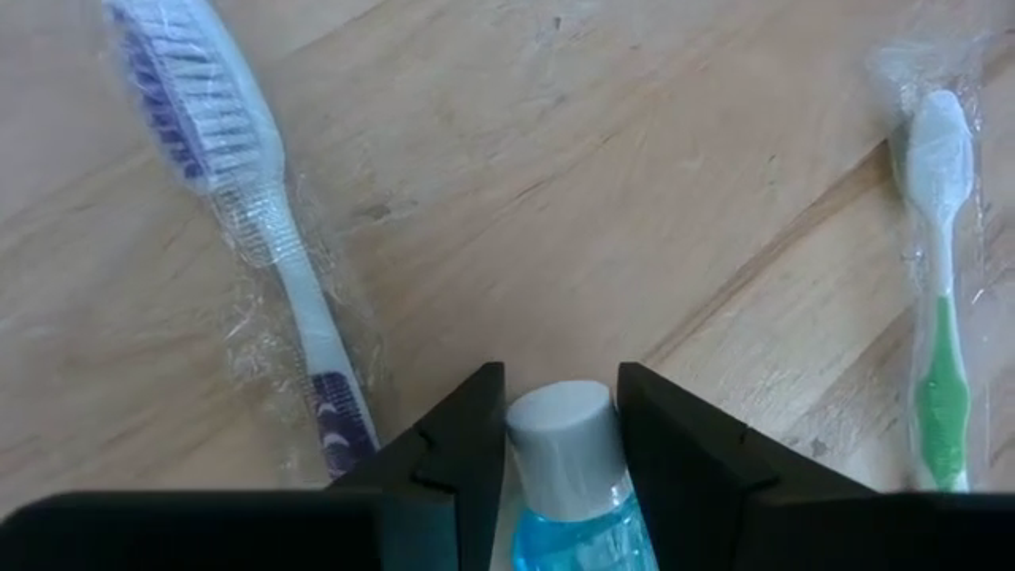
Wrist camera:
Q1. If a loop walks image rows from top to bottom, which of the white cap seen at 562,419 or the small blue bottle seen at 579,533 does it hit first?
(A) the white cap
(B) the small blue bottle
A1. A

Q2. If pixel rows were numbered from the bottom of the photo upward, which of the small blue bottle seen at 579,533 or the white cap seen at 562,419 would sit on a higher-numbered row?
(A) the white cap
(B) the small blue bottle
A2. A

